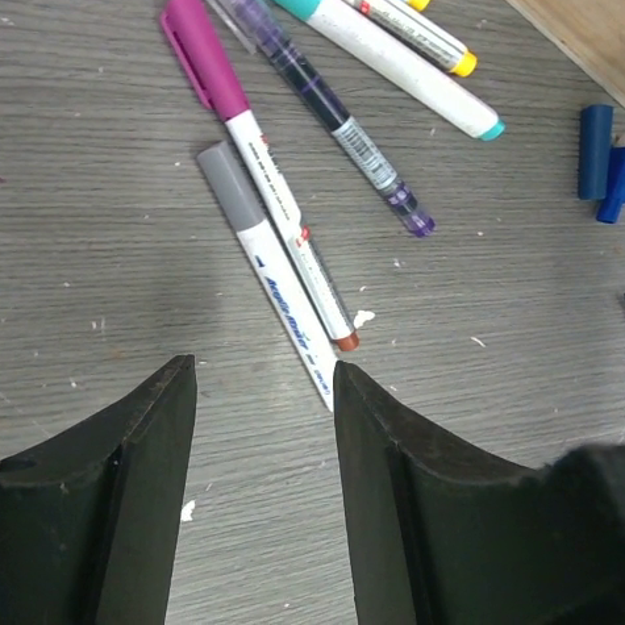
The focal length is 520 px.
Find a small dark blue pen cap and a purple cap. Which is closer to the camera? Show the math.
Small dark blue pen cap: at (595, 119), depth ≈ 22.9 cm
Purple cap: at (186, 25), depth ≈ 16.3 cm
Comparison: 16.3 < 22.9
Closer: purple cap
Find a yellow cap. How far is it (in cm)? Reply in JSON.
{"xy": [463, 69], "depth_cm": 20.1}
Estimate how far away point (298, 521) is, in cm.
22.8
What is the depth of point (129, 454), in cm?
8.0
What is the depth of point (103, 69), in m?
0.166
